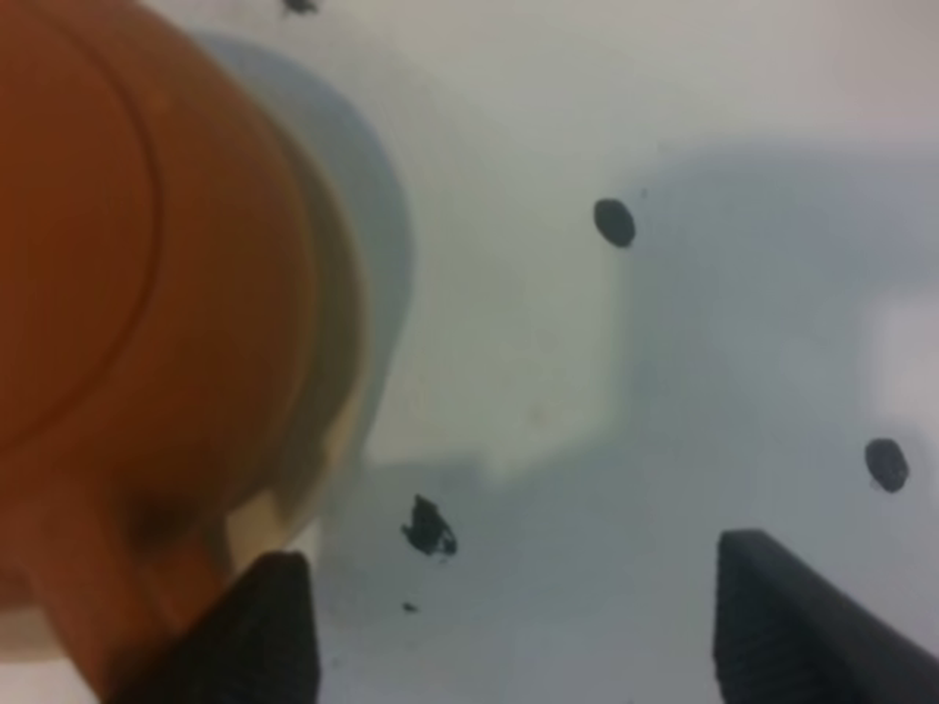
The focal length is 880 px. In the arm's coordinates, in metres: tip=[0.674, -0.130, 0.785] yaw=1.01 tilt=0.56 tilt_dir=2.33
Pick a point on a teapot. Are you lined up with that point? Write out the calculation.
Teapot: pixel (145, 294)
Spot straight below the gripper: (458, 561)
Offset right in the picture ≈ -0.045 m
Offset up in the picture ≈ 0.036 m
Picture right, in the arm's axes = (cos(yaw), sin(yaw)) = (cos(1.01), sin(1.01)) = (0.532, 0.847)
Picture up, in the arm's axes = (-sin(yaw), cos(yaw)) = (-0.847, 0.532)
Move = offset right × picture right + offset up × picture up = -0.045 × (0.532, 0.847) + 0.036 × (-0.847, 0.532) = (-0.054, -0.019) m
Goal = tip + move = (0.674, -0.130) + (-0.054, -0.019) = (0.620, -0.149) m
Distance to move = √((-0.054)² + (-0.019)²) = 0.057 m
Lined up (within 0.02 m)? 0.057 ≥ 0.02, so no
